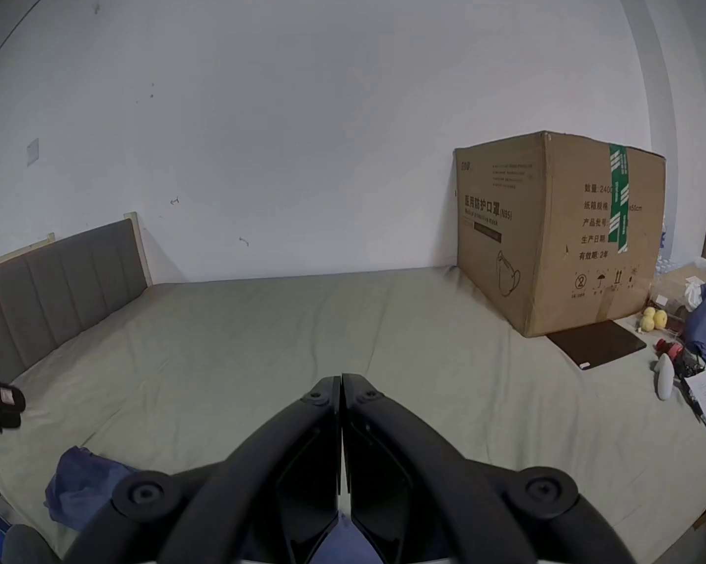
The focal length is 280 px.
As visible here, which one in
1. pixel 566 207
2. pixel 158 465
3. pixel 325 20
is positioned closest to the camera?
pixel 158 465

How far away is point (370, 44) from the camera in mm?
851

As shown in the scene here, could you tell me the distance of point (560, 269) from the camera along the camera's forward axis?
55.6 centimetres

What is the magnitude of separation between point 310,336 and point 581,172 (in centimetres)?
78.7

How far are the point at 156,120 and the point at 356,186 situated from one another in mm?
1011

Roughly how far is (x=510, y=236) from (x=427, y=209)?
1.558 ft

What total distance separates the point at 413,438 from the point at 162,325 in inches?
38.87

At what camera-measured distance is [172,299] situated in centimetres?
101.1

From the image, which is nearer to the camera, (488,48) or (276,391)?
(276,391)

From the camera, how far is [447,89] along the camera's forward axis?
3.013 feet

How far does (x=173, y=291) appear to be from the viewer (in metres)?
1.099

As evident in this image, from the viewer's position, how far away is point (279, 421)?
7.5cm

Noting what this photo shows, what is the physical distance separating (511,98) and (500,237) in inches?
28.34

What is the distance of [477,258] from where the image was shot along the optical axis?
937mm

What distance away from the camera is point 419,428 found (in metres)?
0.073

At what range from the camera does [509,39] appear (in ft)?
2.588

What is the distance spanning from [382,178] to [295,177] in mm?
357

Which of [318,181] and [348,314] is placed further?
[318,181]

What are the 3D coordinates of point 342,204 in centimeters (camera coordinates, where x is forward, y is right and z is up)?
(110.5, -4.3, 31.5)

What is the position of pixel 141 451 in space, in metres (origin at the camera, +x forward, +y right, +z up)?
(0.350, -0.373, -0.317)

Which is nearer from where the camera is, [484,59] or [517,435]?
[517,435]

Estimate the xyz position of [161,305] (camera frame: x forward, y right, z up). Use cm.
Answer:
(96.3, -76.9, -10.9)

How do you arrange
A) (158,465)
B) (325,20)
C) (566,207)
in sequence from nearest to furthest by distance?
(158,465), (566,207), (325,20)
